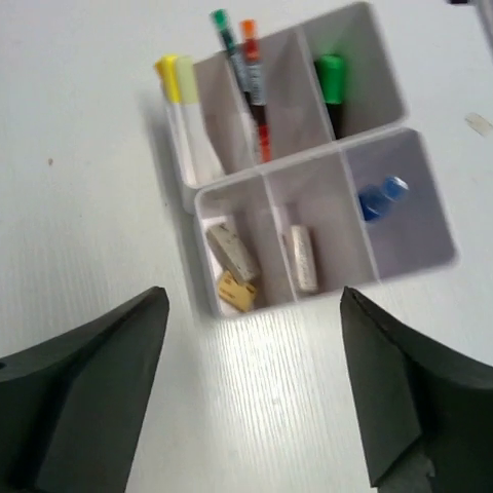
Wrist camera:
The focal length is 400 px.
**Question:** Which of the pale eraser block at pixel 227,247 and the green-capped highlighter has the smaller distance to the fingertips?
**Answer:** the pale eraser block

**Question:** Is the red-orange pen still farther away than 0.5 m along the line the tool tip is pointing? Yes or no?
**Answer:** no

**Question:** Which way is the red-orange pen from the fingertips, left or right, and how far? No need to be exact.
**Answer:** left 0.01 m

